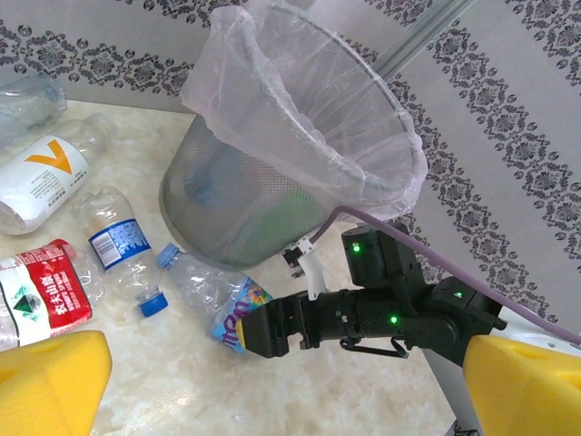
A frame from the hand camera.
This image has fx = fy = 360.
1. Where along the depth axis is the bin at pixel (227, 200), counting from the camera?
41.5 centimeters
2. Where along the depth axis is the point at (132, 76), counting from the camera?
52.4 centimeters
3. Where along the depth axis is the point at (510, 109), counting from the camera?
61.1 centimeters
